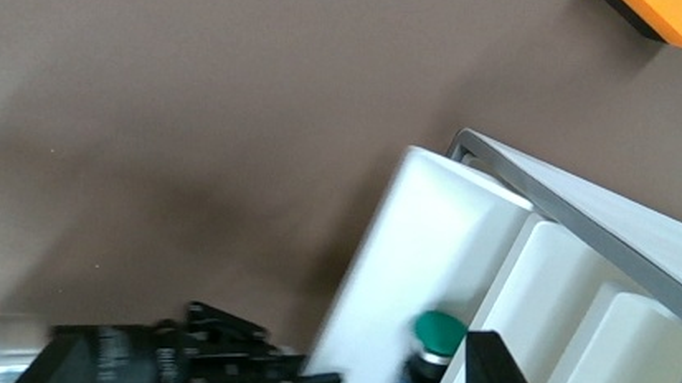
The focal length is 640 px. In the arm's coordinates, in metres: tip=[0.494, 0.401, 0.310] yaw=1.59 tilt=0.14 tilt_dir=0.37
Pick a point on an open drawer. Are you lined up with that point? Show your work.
Open drawer: pixel (530, 283)
Going straight down, the gripper lands at: (278, 88)
Error right in the picture ≈ 0.129 m
Error up in the picture ≈ -0.071 m
Picture right, in the arm's axes = (cos(yaw), sin(yaw)) = (cos(1.59), sin(1.59)) = (-0.019, 1.000)
Picture up, in the arm's axes = (-sin(yaw), cos(yaw)) = (-1.000, -0.019)
Move = error right × picture right + error up × picture up = 0.129 × (-0.019, 1.000) + (-0.071) × (-1.000, -0.019) = (0.069, 0.130) m
New position = tip + move = (0.494, 0.401) + (0.069, 0.130) = (0.563, 0.531) m
Distance to move = √(0.069² + 0.130²) = 0.147 m
Lined up (within 0.02 m)? 0.147 ≥ 0.02, so no
